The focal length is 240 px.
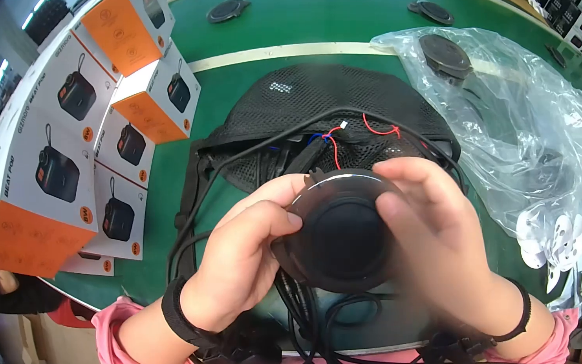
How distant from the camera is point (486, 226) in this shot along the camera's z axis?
0.219 m

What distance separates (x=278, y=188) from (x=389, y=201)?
72mm

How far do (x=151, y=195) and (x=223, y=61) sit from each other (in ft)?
0.789

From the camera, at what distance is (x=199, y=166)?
0.282 meters

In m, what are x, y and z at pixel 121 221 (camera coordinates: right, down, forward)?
(-0.205, 0.043, 0.234)

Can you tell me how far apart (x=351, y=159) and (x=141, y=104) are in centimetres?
24.0

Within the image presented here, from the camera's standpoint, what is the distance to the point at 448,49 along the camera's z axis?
28.3 cm

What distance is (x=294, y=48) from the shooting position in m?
0.347

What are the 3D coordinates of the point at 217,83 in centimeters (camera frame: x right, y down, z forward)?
(-11.9, -15.7, 34.9)

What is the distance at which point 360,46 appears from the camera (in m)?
0.335

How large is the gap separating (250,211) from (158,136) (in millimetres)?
242

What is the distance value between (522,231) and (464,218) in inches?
8.47

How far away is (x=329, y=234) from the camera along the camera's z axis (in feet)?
0.503

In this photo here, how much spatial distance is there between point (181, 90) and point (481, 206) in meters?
0.417

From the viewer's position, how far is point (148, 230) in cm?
27.6

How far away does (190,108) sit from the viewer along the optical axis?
1.051 feet

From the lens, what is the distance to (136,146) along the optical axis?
27.5cm

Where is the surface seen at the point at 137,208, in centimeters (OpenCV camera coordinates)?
(-20.3, 3.1, 27.0)
